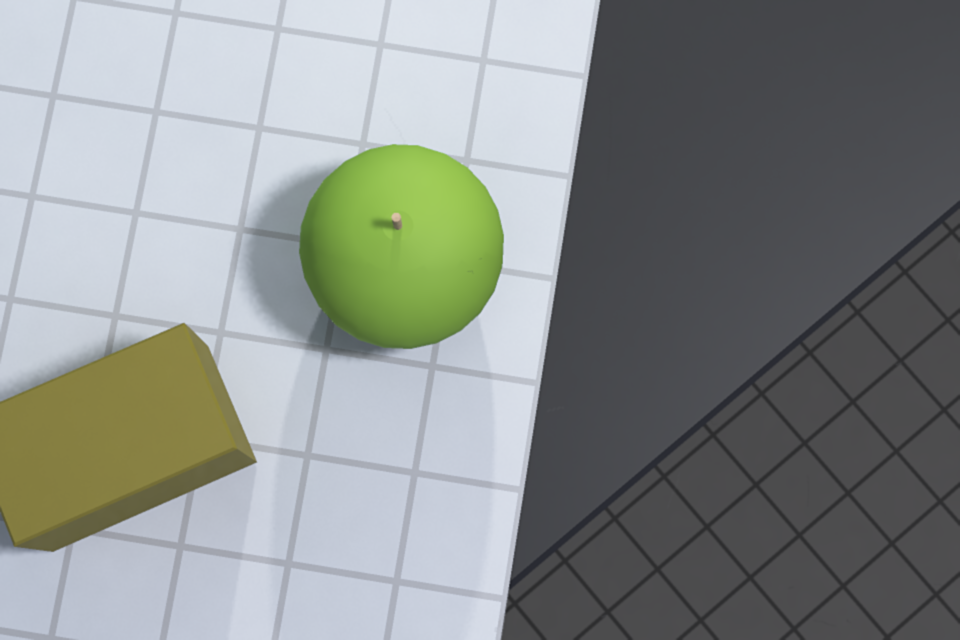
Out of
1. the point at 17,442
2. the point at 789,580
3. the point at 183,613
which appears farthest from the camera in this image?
the point at 789,580

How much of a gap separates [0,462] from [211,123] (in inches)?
5.09

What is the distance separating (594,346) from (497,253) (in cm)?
5.4

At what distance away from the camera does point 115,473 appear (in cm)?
46.9

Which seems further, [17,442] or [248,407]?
[248,407]

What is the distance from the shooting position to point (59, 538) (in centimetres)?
48.8

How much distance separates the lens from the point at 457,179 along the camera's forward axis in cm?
48.2

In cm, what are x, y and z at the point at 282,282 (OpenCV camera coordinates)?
(-6.1, -1.2, 52.5)

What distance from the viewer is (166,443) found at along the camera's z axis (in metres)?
0.47

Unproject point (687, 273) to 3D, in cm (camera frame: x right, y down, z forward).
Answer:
(6.5, -1.4, 52.6)

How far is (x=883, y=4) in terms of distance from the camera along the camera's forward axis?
1.773ft

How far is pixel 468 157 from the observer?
1.744ft

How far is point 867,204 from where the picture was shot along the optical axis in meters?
0.53

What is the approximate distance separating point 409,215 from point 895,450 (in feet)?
3.22

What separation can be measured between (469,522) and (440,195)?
10.4 cm

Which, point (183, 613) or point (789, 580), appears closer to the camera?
point (183, 613)

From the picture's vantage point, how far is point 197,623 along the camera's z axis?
50.7 centimetres
